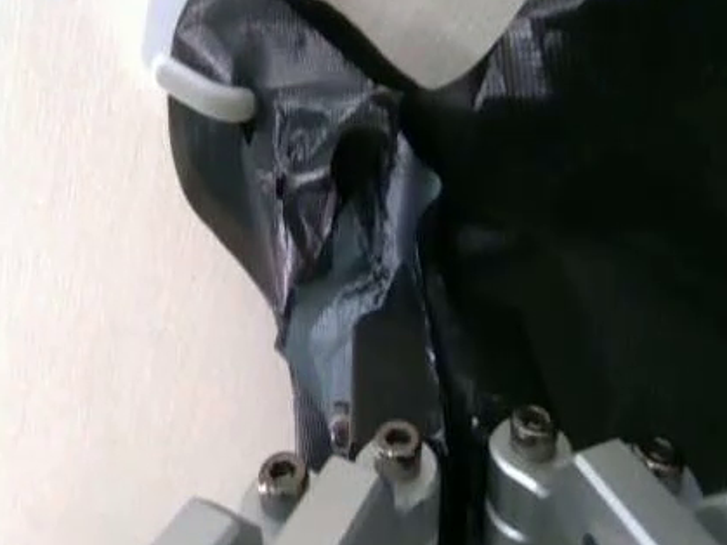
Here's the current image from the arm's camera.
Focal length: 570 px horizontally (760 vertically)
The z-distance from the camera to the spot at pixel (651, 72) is 12.7cm.
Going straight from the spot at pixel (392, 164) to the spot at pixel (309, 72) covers 2.6cm.
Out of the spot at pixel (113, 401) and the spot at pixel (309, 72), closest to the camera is the spot at pixel (309, 72).
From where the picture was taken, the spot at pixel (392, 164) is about 12.6cm away.
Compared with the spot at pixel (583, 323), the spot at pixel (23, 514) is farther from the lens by 17.6cm.
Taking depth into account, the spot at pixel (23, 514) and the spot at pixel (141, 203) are 20.5cm apart.
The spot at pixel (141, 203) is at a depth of 21.8cm.
